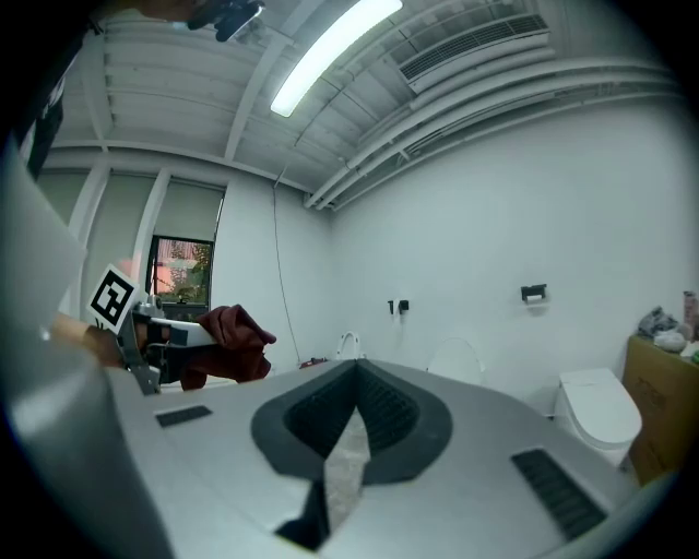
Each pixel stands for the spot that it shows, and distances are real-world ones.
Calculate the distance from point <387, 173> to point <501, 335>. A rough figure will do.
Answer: 209 centimetres
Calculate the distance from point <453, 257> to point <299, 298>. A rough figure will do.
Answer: 180 centimetres
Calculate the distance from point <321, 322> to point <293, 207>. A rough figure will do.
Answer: 167 centimetres
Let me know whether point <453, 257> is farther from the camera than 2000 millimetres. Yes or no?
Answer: no
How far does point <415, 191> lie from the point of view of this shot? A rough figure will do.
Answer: 157 centimetres
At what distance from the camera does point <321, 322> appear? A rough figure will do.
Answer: 221 centimetres
